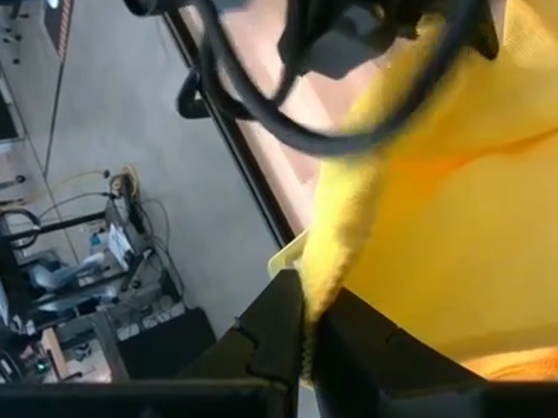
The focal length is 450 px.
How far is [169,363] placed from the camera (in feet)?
8.714

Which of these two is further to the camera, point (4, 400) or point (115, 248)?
point (115, 248)

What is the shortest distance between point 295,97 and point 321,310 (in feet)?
1.400

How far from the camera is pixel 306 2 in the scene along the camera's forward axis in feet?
0.615

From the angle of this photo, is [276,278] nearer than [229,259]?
Yes

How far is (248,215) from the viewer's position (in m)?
2.237

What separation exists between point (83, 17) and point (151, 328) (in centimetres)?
226.9

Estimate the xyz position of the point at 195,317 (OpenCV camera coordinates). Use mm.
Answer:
(-543, 708, 2894)

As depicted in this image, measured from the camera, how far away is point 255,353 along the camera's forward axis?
0.213ft

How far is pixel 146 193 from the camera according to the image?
313.2cm

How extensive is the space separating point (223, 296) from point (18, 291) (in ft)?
4.708

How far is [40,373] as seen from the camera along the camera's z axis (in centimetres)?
277.5

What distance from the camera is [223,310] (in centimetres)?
271.0

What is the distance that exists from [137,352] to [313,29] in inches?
108.19

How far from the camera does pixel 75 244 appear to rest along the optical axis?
3613mm

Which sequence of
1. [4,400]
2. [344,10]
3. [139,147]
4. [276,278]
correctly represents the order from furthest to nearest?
[139,147], [344,10], [276,278], [4,400]

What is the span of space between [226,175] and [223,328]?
1.033m

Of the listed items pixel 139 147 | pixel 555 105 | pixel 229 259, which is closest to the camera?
pixel 555 105

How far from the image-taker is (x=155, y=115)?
8.966 feet

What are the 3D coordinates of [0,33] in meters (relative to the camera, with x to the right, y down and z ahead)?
(-2.936, -1.846, 4.574)

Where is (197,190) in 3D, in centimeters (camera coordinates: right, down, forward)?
(-47.5, -10.7, 258.2)

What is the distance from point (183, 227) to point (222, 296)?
515mm

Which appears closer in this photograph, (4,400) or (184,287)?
(4,400)
